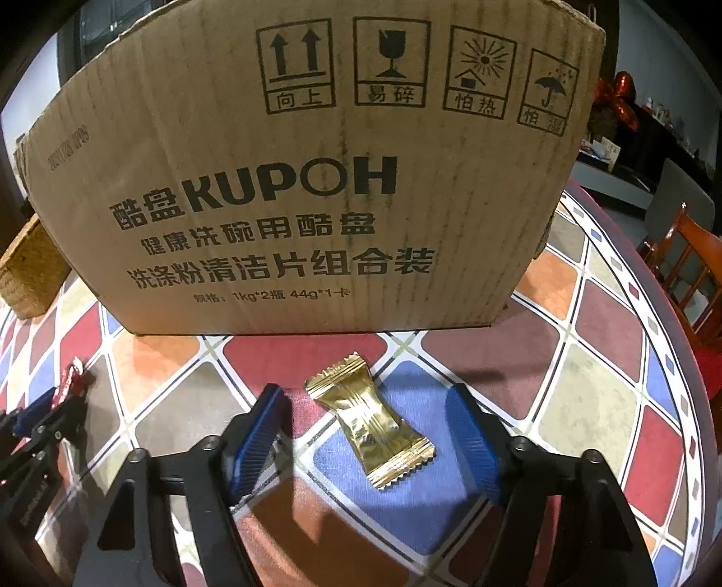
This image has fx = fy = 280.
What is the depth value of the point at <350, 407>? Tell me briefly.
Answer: 113 mm.
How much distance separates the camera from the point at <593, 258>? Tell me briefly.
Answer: Somewhere near 184 mm.
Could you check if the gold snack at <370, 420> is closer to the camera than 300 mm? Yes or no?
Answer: Yes
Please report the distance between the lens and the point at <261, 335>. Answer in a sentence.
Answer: The depth is 144 mm.
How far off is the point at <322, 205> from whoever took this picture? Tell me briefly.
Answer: 79 mm from the camera.
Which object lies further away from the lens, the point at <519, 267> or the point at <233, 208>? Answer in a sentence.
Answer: The point at <519, 267>, it's more distant.
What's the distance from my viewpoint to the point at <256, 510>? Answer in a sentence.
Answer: It's about 90 mm away.
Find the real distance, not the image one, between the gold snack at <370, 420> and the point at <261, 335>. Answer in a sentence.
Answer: They're about 75 mm apart.
